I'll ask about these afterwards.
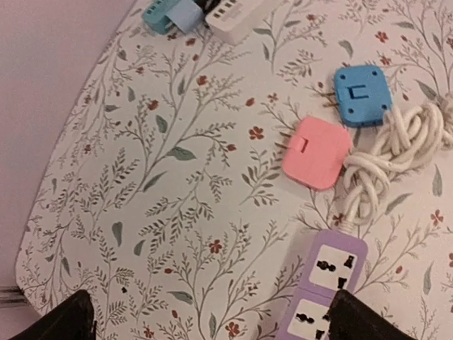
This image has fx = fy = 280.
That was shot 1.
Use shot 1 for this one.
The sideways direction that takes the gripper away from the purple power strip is left.
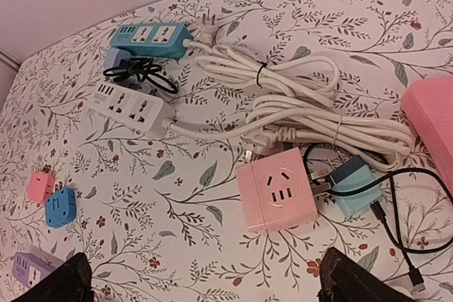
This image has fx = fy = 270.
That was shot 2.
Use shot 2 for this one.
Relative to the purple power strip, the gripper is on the right.
